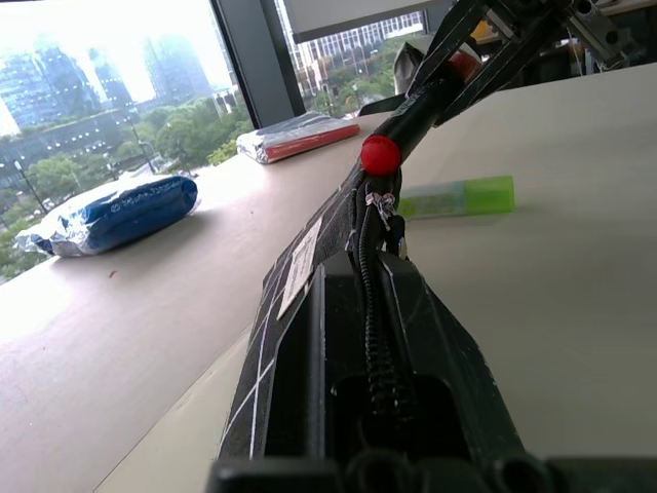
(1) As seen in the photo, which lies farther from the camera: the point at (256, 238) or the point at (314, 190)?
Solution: The point at (314, 190)
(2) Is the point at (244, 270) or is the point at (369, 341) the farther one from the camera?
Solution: The point at (244, 270)
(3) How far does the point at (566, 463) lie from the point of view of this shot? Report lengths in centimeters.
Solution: Approx. 5.3 cm
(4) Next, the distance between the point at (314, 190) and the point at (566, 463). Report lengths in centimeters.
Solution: Approx. 40.7 cm
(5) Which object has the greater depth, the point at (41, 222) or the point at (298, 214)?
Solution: The point at (41, 222)
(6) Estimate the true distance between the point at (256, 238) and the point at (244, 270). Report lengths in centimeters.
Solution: Approx. 6.0 cm
